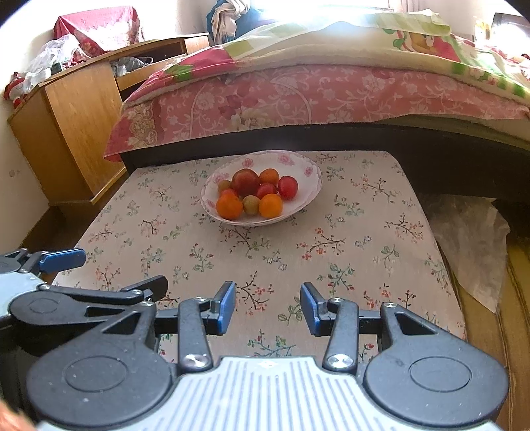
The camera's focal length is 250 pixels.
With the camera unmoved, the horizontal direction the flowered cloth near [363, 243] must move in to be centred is left.
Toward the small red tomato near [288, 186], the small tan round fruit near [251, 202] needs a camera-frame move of 0.052 meters right, 0.026 meters up and 0.014 meters forward.
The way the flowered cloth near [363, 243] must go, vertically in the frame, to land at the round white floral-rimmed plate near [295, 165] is up.
